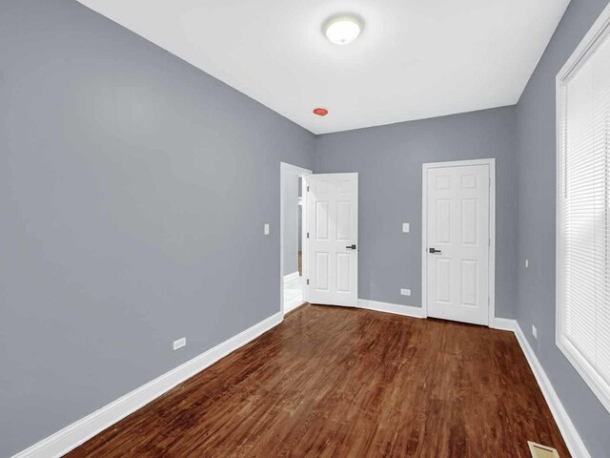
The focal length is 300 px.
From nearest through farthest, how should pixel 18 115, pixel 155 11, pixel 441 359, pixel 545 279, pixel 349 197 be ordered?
pixel 18 115 → pixel 155 11 → pixel 545 279 → pixel 441 359 → pixel 349 197

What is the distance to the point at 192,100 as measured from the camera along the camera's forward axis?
2613mm

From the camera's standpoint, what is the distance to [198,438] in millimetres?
1892

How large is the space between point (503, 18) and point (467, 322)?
3300 mm

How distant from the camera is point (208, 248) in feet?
9.24

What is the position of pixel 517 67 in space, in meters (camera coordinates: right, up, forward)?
(1.87, 1.42, 2.62)

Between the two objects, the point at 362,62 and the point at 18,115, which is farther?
the point at 362,62

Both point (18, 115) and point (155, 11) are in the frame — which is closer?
point (18, 115)

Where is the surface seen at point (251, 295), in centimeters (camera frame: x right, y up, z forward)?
(-62, -76, 340)

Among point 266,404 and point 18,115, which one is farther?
point 266,404

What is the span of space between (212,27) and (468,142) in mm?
3223

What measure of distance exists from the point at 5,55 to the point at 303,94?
2369 millimetres

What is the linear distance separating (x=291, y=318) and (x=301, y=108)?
9.06 feet

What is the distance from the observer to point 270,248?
3.73 metres

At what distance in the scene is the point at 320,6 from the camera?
72.9 inches

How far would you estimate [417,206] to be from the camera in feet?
13.4

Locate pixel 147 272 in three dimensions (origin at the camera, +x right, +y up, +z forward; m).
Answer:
(-1.20, -0.33, 2.27)

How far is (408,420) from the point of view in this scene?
80.3 inches

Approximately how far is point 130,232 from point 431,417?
2497 mm

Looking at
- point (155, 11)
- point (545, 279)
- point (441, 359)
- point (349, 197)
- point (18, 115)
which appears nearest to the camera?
point (18, 115)

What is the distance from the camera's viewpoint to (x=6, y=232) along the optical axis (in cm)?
155

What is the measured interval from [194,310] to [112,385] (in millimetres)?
800

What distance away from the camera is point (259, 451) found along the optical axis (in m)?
1.78
